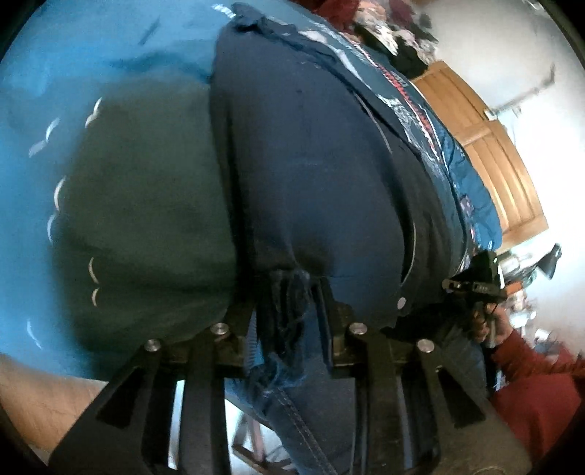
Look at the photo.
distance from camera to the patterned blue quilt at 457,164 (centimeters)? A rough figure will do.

68 cm

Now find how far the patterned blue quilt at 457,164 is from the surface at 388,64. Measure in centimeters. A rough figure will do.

85 cm

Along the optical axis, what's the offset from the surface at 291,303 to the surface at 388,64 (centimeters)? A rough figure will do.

91 cm

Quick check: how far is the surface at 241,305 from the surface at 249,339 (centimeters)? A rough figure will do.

2 cm

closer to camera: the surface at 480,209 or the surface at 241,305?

the surface at 241,305

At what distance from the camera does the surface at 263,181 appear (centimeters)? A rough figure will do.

11 cm

